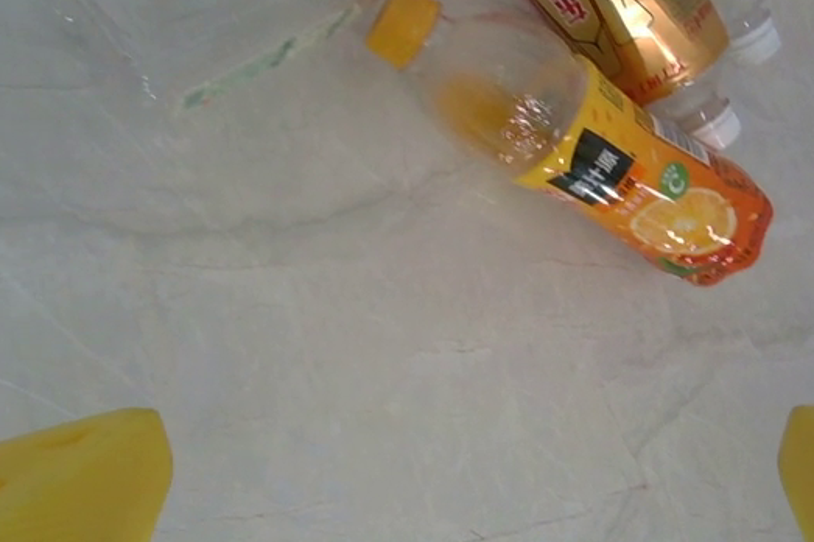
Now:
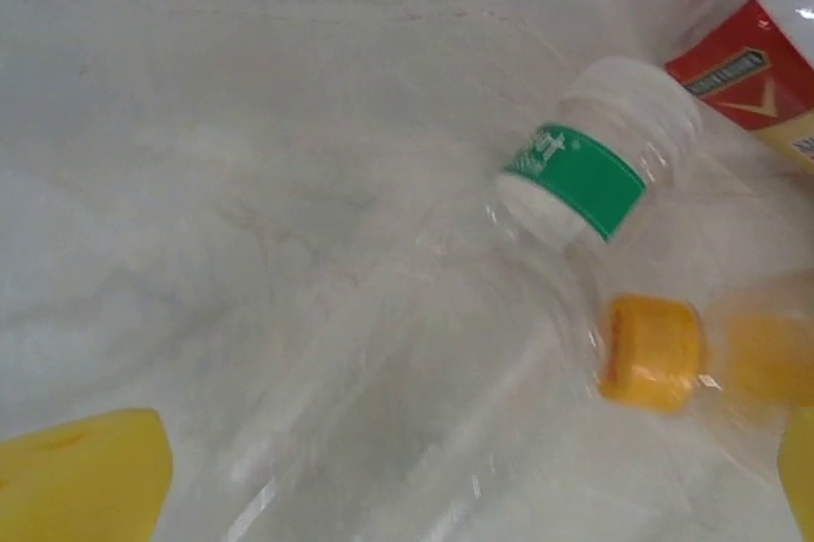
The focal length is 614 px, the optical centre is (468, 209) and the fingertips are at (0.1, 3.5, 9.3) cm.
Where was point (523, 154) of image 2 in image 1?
out of view
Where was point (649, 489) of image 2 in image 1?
[384, 165]
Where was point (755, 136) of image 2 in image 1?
out of view
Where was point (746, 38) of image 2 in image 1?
out of view
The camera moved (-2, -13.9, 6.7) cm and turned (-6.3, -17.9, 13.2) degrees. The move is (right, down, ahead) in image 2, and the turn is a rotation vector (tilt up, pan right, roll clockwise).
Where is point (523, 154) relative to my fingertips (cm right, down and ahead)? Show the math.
Match in image 1: out of view, so can't triangulate
Depth ≈ 16.5 cm
Right of the camera = (x − centre x) × depth ÷ focal length = (523 − 468) × 16.5 ÷ 614 = 1.5 cm
Down from the camera = (y − centre y) × depth ÷ focal length = (154 − 209) × 16.5 ÷ 614 = -1.5 cm
Offset = (right, down, depth) − fingertips = (1.5, -1.5, 16.5) − (0.1, 3.5, 9.3) = (1.4, -5.0, 7.2) cm
Would closing now pinch that exact spot? no
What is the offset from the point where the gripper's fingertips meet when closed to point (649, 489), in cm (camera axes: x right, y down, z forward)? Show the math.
Match in image 1: (384, 165)
Lens distortion: small
Corrected for the turn = (384, 165) rotated by (6.3, 17.9, -13.2) degrees = (560, 95)
Disparity in y = 95 − 489 = -394 px
Pixels from centre = 95 − 209 = -114 px
Depth = (focal length × move down − pixels from centre × move ahead) ÷ disparity = (614 × (-13.9) − (-114) × 6.7) ÷ (-394) = (-8534.6 − (-763.8)) ÷ (-394) = -7770.8 ÷ (-394) = 19.7 cm
Right of the camera = (x − centre x) × depth ÷ focal length = (649 − 468) × 19.7 ÷ 614 = 5.8 cm
Down from the camera = (y − centre y) × depth ÷ focal length = (489 − 209) × 19.7 ÷ 614 = 9.0 cm
Offset = (right, down, depth) − fingertips = (5.8, 9.0, 19.7) − (0.1, 3.5, 9.3) = (5.7, 5.5, 10.4) cm
Would closing now pinch that exact spot? no
